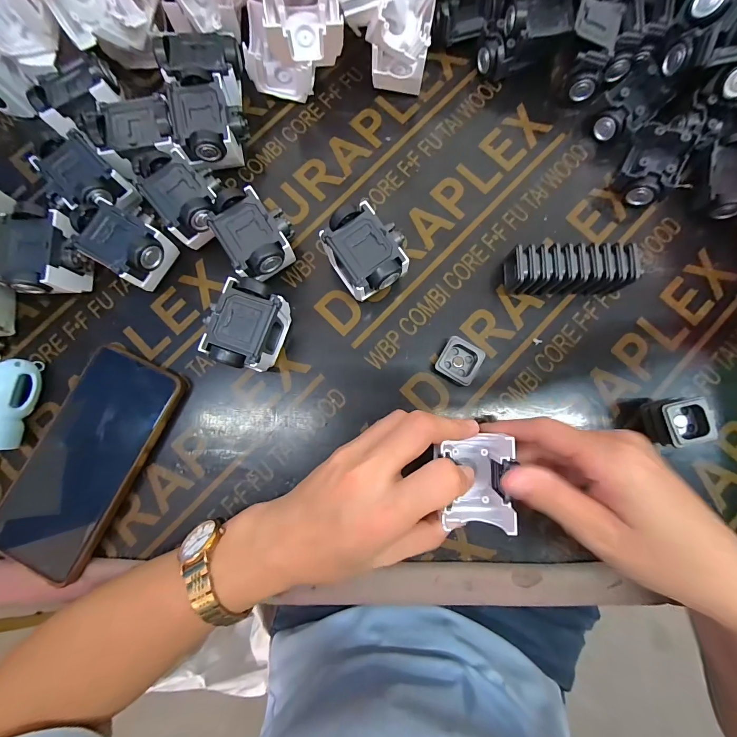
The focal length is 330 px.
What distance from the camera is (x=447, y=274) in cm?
27.6

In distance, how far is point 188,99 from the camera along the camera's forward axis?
259 millimetres

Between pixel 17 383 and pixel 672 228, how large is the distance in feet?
1.749

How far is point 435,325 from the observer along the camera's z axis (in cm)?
26.9

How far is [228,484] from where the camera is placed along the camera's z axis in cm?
25.6

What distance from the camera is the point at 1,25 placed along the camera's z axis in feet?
0.854

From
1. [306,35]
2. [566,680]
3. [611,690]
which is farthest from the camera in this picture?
[611,690]

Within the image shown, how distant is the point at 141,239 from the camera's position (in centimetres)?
23.9

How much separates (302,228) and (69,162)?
17.9cm

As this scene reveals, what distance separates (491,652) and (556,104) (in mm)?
521

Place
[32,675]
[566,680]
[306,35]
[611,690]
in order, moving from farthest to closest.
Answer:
1. [611,690]
2. [566,680]
3. [306,35]
4. [32,675]

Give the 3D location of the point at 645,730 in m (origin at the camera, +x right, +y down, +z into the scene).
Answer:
(0.607, 0.794, 0.730)

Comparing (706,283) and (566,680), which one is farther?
(566,680)

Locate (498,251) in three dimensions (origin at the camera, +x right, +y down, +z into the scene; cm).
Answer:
(10.8, -9.8, 27.7)

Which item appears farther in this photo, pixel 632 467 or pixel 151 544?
pixel 151 544

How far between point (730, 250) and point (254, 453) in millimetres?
421

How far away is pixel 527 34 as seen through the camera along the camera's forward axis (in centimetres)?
26.6

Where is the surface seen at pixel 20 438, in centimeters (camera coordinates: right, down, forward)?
(-26.9, 5.4, 25.7)

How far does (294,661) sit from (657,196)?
57.3 centimetres

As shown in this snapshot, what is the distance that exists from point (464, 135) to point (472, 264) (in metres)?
0.120

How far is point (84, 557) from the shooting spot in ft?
0.779

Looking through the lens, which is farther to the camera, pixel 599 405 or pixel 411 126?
pixel 411 126

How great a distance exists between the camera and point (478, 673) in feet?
0.986
